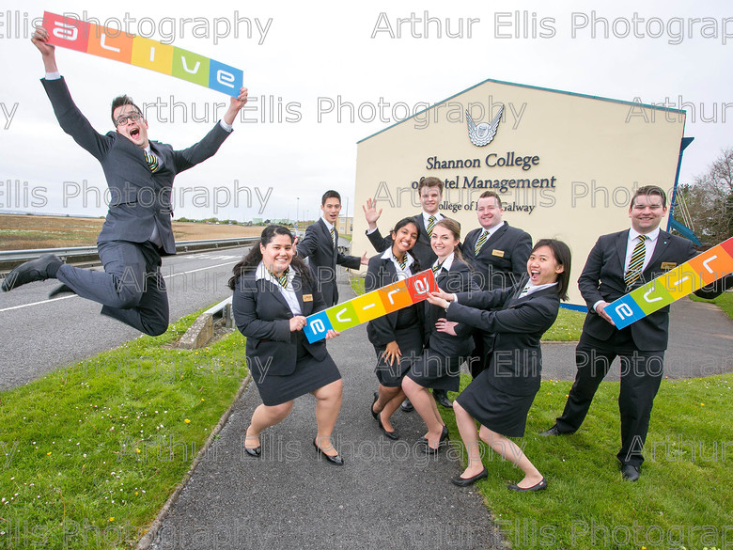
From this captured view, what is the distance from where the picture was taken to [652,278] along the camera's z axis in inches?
139

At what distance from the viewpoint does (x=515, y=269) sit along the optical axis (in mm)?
4230

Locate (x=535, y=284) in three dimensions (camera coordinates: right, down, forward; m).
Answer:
(1.39, 0.08, 3.19)

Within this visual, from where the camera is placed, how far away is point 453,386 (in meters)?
3.95

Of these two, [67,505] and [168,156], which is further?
[168,156]

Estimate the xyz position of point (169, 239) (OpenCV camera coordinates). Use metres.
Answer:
(-1.75, -0.32, 3.50)

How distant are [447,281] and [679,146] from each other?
13968mm

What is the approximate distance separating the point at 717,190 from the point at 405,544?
124ft

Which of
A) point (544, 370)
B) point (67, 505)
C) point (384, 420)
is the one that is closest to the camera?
point (67, 505)

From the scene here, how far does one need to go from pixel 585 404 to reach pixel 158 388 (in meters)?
4.76

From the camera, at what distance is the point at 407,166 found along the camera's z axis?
1910cm

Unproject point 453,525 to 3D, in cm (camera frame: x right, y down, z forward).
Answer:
(65, 186, 290)

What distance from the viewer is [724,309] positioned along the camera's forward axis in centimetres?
1558

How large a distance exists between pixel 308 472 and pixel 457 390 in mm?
1602

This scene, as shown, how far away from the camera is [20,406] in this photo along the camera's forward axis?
3.97 metres

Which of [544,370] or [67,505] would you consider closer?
[67,505]

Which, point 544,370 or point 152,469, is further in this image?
point 544,370

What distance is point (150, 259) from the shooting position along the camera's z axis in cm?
347

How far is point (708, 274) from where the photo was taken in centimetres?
316

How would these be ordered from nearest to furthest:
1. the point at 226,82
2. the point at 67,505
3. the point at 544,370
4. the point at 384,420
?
the point at 67,505 < the point at 226,82 < the point at 384,420 < the point at 544,370

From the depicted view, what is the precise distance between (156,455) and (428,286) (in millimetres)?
2829

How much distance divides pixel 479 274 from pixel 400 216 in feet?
53.7

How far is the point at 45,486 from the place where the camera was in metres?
2.96
